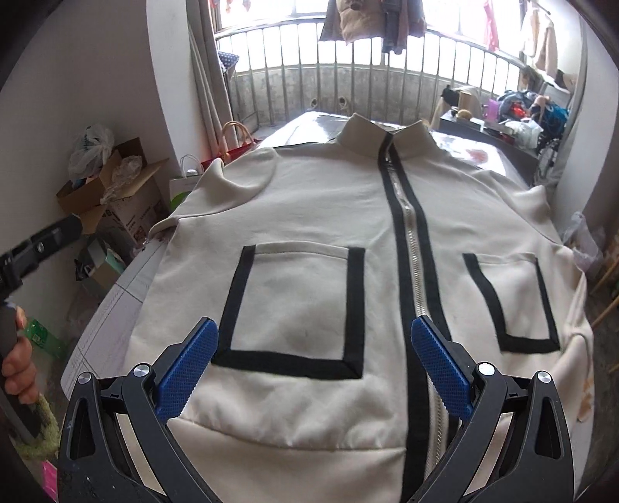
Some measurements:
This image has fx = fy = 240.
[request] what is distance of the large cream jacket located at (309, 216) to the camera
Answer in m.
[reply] Somewhere near 0.231m.
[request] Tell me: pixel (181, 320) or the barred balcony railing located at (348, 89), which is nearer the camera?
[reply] Pixel (181, 320) is closer to the camera.
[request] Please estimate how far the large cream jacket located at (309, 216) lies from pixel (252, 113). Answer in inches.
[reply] Approximately 89.9in.
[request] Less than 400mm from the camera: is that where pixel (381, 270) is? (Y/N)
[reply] Y
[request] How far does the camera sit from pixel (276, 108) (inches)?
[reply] The depth is 75.3in.
